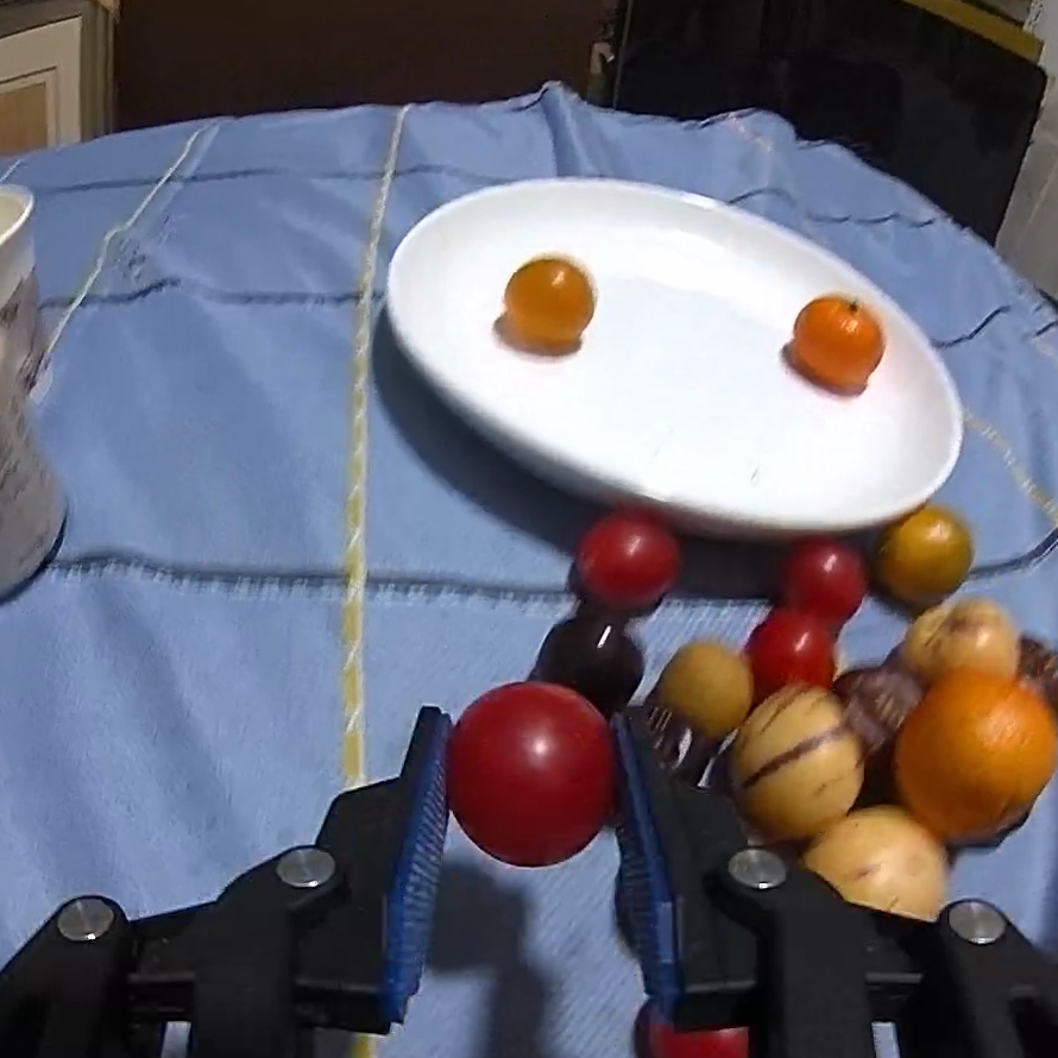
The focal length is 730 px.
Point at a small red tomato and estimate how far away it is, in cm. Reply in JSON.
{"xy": [528, 757], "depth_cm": 10.8}
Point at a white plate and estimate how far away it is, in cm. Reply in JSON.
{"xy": [680, 409], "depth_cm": 29.1}
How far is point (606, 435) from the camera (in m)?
0.27
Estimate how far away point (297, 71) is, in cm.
98.3
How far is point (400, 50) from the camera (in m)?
1.00
